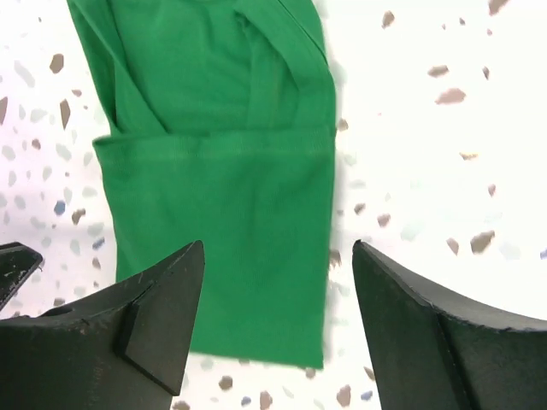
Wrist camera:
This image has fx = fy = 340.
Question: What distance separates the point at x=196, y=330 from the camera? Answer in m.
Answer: 0.294

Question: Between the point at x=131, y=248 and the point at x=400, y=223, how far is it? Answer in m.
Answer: 0.233

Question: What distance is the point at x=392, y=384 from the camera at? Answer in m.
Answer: 0.097

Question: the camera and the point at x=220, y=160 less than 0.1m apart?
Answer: No.

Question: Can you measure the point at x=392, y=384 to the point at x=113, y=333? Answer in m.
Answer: 0.077

